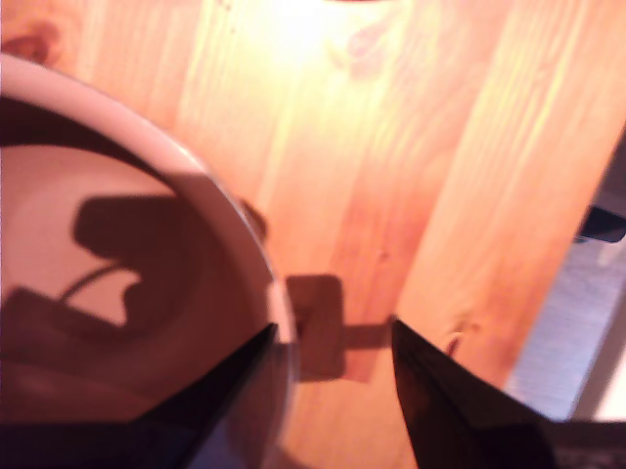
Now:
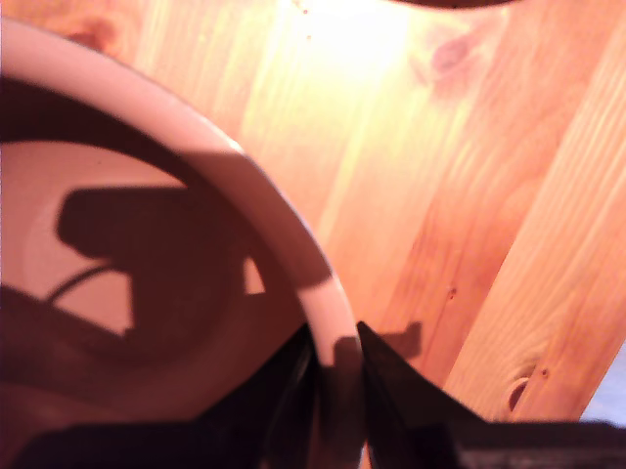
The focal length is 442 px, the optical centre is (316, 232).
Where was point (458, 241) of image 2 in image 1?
[385, 210]
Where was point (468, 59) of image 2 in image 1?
[378, 44]
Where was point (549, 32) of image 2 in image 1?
[449, 18]
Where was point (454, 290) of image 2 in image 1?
[385, 254]
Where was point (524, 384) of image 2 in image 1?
[457, 338]
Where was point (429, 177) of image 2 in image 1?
[353, 152]
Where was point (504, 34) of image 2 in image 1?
[408, 21]
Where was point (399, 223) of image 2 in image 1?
[330, 195]
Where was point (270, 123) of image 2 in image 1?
[204, 109]
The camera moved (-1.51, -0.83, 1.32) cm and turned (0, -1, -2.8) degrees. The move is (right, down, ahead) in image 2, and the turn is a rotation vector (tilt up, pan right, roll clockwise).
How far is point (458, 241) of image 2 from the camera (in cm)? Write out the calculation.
In image 1: (385, 210)
Lens distortion: small
With the camera's turn undone = (385, 210) rotated by (0, 1, 2.8) degrees = (394, 214)
Shift in x = 394 - 458 = -64 px
Pixels from centre = 394 - 316 = 78 px
Depth = (focal length * move right - pixels from centre * move ahead) / shift = (442 * (-1.51) - 78 * 1.32) / (-64) = (-667.42 - 102.96) / (-64) = -770.38 / (-64) = 12.0 cm
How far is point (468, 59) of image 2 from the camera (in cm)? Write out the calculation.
In image 1: (378, 44)
Lens distortion: small
With the camera's turn undone = (378, 44) rotated by (0, 1, 2.8) degrees = (395, 47)
Shift in x = 395 - 468 = -73 px
Pixels from centre = 395 - 316 = 79 px
Depth = (focal length * move right - pixels from centre * move ahead) / shift = (442 * (-1.51) - 79 * 1.32) / (-73) = (-667.42 - 104.28) / (-73) = -771.7 / (-73) = 10.6 cm
